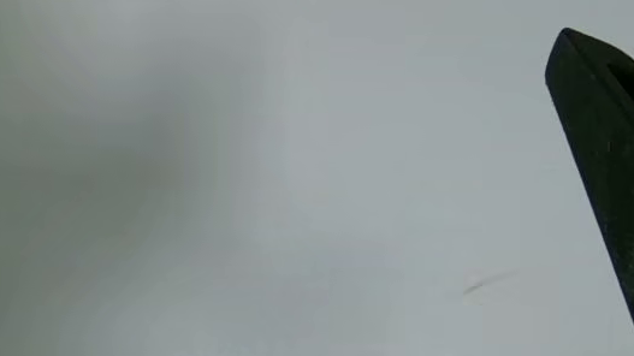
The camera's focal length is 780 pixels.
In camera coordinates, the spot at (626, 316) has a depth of 0.308 m.
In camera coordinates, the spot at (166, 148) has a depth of 0.279 m.
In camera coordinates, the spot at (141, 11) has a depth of 0.285 m.
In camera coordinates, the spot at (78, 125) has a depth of 0.273 m.
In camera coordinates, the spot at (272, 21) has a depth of 0.296 m.
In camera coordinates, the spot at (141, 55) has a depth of 0.282 m.
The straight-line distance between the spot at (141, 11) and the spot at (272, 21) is 0.050 m.
